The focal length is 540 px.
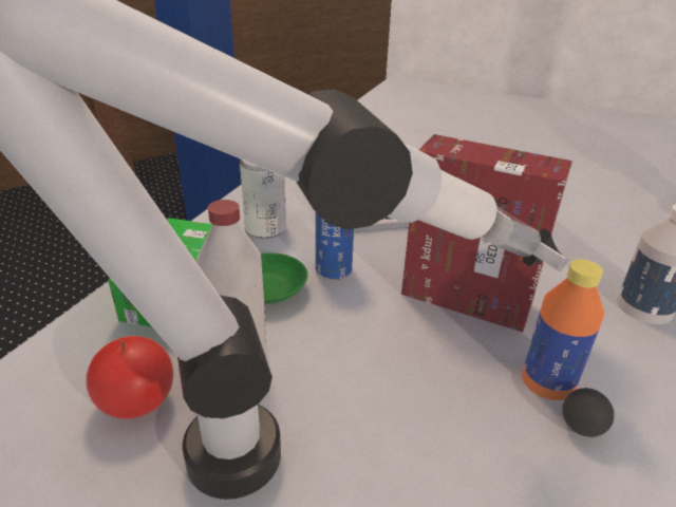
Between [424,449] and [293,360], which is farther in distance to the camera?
[293,360]

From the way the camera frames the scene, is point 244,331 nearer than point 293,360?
Yes

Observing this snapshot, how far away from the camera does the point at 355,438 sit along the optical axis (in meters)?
0.543

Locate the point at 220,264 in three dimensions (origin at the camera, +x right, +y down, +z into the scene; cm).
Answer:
(-11.5, 1.1, 53.0)

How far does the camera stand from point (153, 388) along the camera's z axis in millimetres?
528

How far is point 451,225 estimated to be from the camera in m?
0.414

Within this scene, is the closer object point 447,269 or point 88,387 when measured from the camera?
point 88,387

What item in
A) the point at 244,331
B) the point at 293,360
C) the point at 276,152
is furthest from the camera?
the point at 293,360

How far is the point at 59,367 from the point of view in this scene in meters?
0.614

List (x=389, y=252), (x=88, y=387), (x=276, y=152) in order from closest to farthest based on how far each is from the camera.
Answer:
(x=276, y=152)
(x=88, y=387)
(x=389, y=252)

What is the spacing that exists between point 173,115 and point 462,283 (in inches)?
18.73

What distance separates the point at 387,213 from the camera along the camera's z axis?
0.349 m

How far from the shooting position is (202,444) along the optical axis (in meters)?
0.492

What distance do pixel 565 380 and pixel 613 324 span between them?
17.4 cm

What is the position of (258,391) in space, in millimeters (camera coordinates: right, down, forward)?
(-63, 109, 430)

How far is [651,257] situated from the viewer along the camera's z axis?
2.187ft

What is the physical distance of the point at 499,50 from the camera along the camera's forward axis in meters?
1.474

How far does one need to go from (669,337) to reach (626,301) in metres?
0.064

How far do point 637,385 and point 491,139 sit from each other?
0.734 meters

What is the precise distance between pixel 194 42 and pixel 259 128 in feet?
0.186

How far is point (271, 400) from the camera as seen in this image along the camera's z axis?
0.581m

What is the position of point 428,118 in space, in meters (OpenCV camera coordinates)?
(0.221, -0.330, 1.333)

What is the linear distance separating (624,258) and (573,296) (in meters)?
0.366
